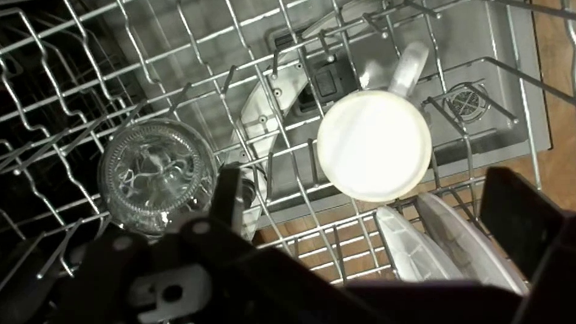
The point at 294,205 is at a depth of 35 in.
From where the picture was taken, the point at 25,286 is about 17 in away.
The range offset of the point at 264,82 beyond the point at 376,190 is 3 in.
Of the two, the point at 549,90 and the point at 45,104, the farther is the point at 45,104.
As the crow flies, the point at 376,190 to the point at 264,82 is 6 in.
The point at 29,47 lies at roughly 16 in from the camera.
